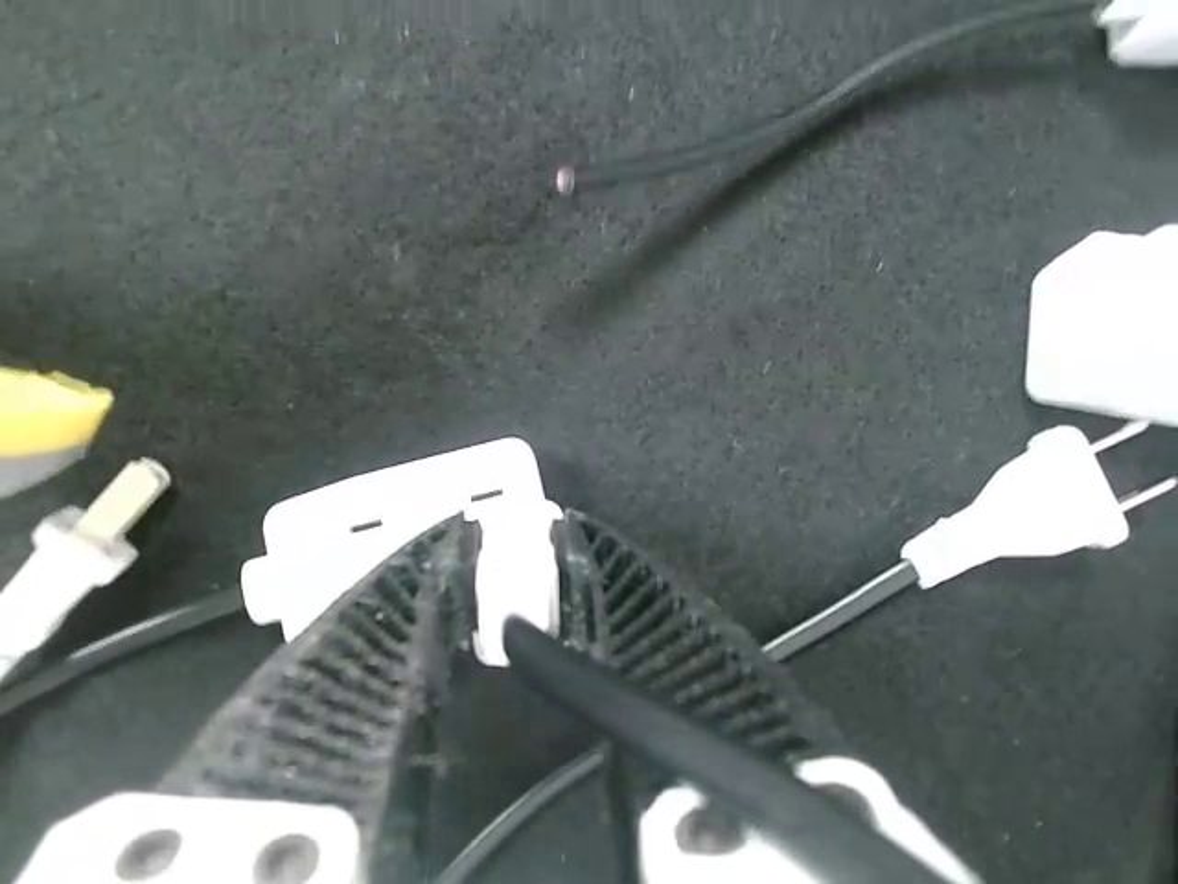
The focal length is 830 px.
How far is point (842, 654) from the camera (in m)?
0.163
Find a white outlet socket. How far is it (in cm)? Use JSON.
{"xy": [369, 544], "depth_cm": 14.8}
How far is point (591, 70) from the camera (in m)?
0.177
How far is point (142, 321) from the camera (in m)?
0.165
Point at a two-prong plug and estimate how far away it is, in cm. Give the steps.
Pixel: (1022, 514)
Edges: (1025, 453), (1048, 557)
Span in pixels = sqrt((1048 - 1025)^2 + (557 - 453)^2) = 107 px
Physical span: about 2.1 cm
Depth = focal length * physical span / span in pixels = 830 * 2.1 / 107 = 16.3 cm
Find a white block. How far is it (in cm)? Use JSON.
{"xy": [1105, 332], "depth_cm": 15.9}
